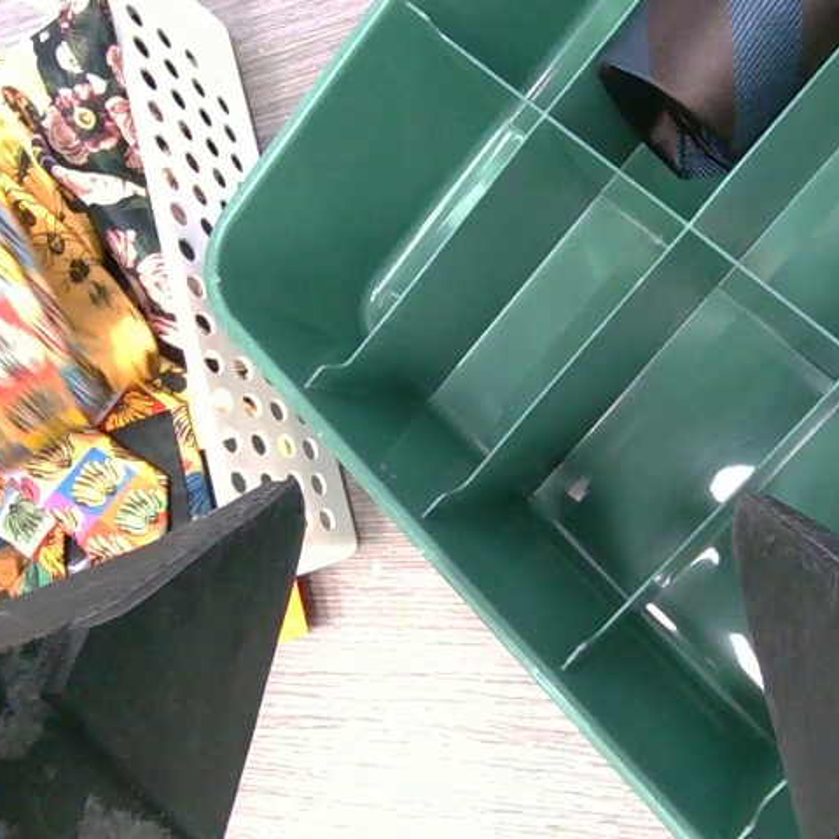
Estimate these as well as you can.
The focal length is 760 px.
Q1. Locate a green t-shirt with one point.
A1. Not in this picture

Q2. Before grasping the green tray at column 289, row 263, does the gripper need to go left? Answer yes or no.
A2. Yes

